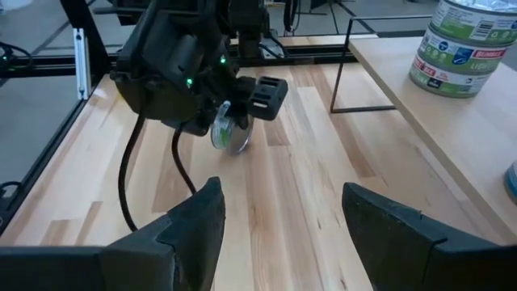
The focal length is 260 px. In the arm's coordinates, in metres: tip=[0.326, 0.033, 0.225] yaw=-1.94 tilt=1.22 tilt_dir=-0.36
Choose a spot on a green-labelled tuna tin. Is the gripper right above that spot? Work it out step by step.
Green-labelled tuna tin: pixel (444, 83)
Spot straight below the gripper: below the image
Error right in the image ≈ 0.201 m
Error up in the image ≈ 0.210 m
Image right, in the arm's axes = (cos(yaw), sin(yaw)) = (cos(-1.94), sin(-1.94)) = (-0.361, -0.933)
Image up, in the arm's axes = (-sin(yaw), cos(yaw)) = (0.933, -0.361)
Move = error right · image right + error up · image up = 0.201 · (-0.361, -0.933) + 0.210 · (0.933, -0.361) = (0.123, -0.263) m
Goal = tip + move = (0.326, 0.033) + (0.123, -0.263) = (0.449, -0.230) m
Length of the move = √(0.123² + (-0.263)²) = 0.290 m
Lined up (within 0.02 m)? 0.290 ≥ 0.02, so no
